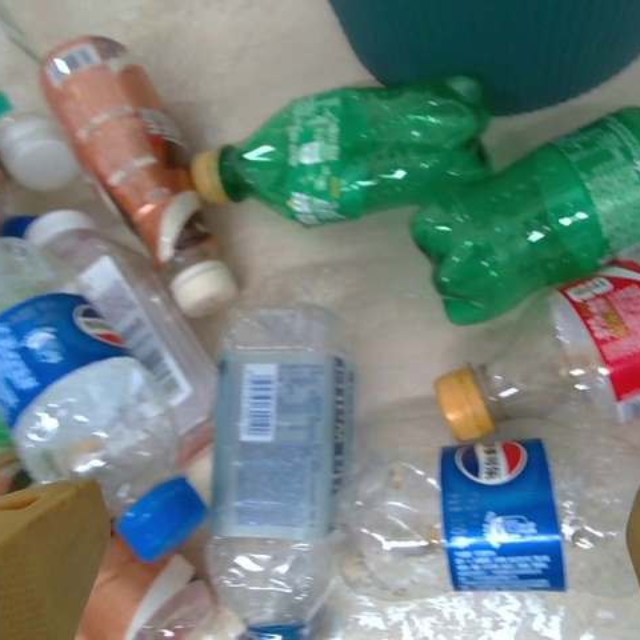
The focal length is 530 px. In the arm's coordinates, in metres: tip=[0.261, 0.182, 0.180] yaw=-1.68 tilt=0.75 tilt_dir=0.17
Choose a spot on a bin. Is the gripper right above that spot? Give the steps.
Bin: at (514, 40)
Spot straight below the gripper: (442, 476)
Gap right in the image ≈ 0.039 m
Gap up in the image ≈ 0.180 m
Image right, in the arm's axes = (cos(yaw), sin(yaw)) = (cos(-1.68), sin(-1.68)) = (-0.109, -0.994)
Image up, in the arm's axes = (-sin(yaw), cos(yaw)) = (0.994, -0.109)
Move = gap right · image right + gap up · image up = 0.039 · (-0.109, -0.994) + 0.180 · (0.994, -0.109) = (0.175, -0.058) m
New position = tip + move = (0.261, 0.182) + (0.175, -0.058) = (0.436, 0.124) m
Length of the move = √(0.175² + (-0.058)²) = 0.184 m
Lined up (within 0.02 m)? 0.184 ≥ 0.02, so no
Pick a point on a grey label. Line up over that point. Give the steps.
Grey label: at (274, 467)
Spot straight below the gripper: (442, 476)
Gap right in the image ≈ -0.068 m
Gap up in the image ≈ 0.003 m
Image right, in the arm's axes = (cos(yaw), sin(yaw)) = (cos(-1.68), sin(-1.68)) = (-0.109, -0.994)
Image up, in the arm's axes = (-sin(yaw), cos(yaw)) = (0.994, -0.109)
Move = gap right · image right + gap up · image up = -0.068 · (-0.109, -0.994) + 0.003 · (0.994, -0.109) = (0.010, 0.067) m
New position = tip + move = (0.261, 0.182) + (0.010, 0.067) = (0.271, 0.249) m
Length of the move = √(0.010² + 0.067²) = 0.068 m
Lined up already (within 0.02 m)? 0.068 ≥ 0.02, so no
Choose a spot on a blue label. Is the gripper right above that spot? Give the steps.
Blue label: at (502, 514)
Spot straight below the gripper: (442, 476)
Gap right in the image ≈ 0.023 m
Gap up in the image ≈ -0.013 m
Image right, in the arm's axes = (cos(yaw), sin(yaw)) = (cos(-1.68), sin(-1.68)) = (-0.109, -0.994)
Image up, in the arm's axes = (-sin(yaw), cos(yaw)) = (0.994, -0.109)
Move = gap right · image right + gap up · image up = 0.023 · (-0.109, -0.994) + (-0.013) · (0.994, -0.109) = (-0.015, -0.021) m
New position = tip + move = (0.261, 0.182) + (-0.015, -0.021) = (0.246, 0.161) m
Length of the move = √((-0.015)² + (-0.021)²) = 0.026 m
Lined up (within 0.02 m)? 0.026 ≥ 0.02, so no
